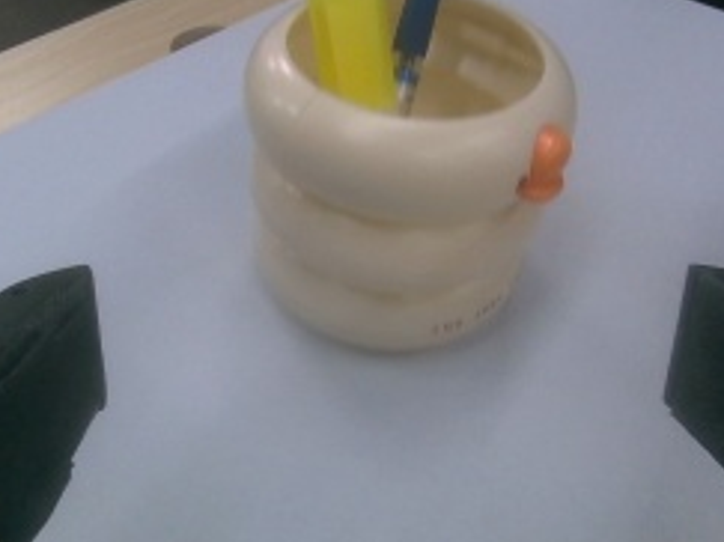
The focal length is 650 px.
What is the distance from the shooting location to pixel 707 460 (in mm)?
222

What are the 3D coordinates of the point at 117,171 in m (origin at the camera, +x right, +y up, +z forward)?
(-0.112, 0.046, 0.286)

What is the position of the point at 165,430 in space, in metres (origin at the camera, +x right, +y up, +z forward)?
(-0.064, -0.052, 0.208)

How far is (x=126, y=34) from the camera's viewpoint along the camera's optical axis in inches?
15.83

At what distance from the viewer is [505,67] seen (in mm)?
224

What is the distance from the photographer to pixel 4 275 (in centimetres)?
24.2

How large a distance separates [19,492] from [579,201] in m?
0.274

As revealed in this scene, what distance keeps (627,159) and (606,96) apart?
0.054m

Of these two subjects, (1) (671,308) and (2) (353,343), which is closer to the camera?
(2) (353,343)

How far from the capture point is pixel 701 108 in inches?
14.11

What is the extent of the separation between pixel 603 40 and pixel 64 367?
399 millimetres

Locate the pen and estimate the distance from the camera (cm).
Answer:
[424, 1], 20.1 cm

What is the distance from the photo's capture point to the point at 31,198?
10.62 inches

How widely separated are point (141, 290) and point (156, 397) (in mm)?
48

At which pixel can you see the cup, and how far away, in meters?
(412, 195), 0.175 meters

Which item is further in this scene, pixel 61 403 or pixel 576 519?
pixel 576 519

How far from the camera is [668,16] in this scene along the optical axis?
42.6cm

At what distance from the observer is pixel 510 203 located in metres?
0.185

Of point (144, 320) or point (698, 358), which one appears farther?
point (144, 320)
